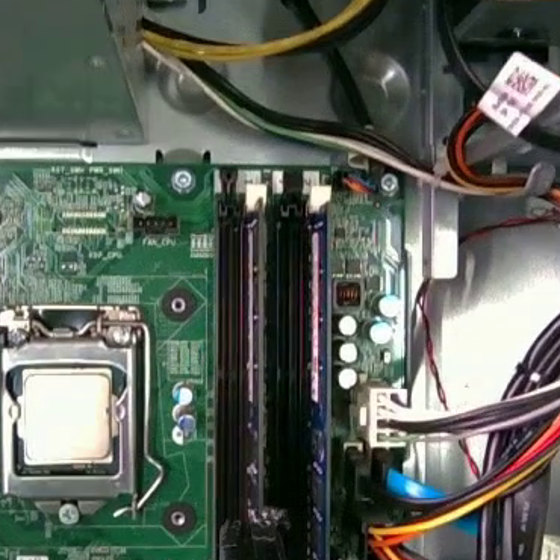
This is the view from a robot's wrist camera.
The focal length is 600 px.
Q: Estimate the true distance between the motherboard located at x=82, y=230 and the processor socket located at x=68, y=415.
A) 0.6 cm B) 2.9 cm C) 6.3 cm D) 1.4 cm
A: C
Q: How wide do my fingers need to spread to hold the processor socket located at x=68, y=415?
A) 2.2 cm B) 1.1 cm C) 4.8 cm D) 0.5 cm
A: C
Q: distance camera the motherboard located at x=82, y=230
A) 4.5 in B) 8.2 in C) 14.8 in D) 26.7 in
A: B
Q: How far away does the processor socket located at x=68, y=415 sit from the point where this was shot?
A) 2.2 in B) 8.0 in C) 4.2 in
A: B
